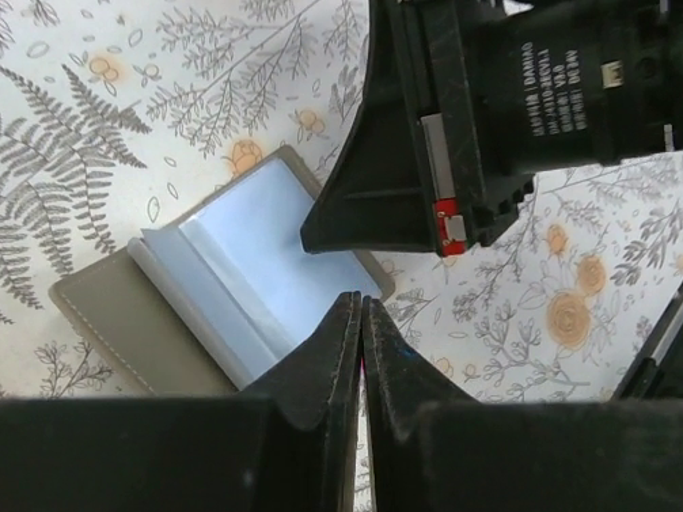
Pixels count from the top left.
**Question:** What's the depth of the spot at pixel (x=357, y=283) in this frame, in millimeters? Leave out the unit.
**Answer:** 303

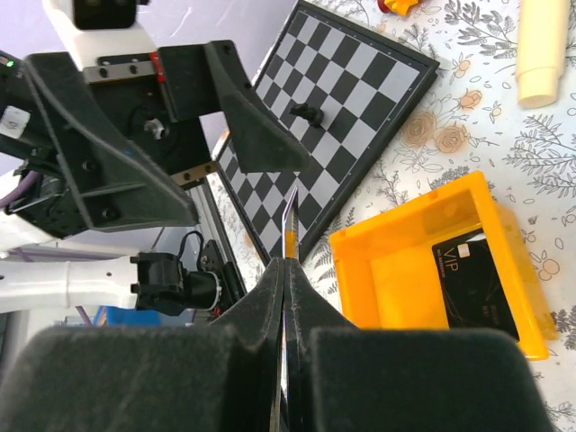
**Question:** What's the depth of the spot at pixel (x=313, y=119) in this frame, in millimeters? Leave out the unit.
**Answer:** 448

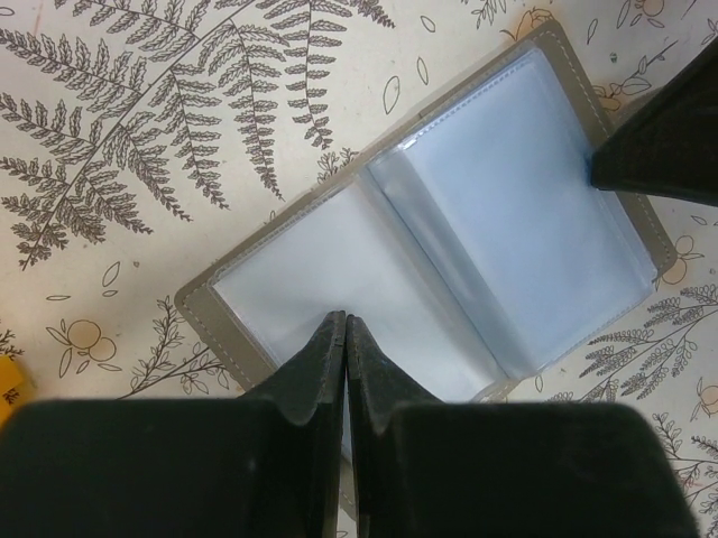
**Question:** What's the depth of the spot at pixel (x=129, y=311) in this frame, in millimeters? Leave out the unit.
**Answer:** 144

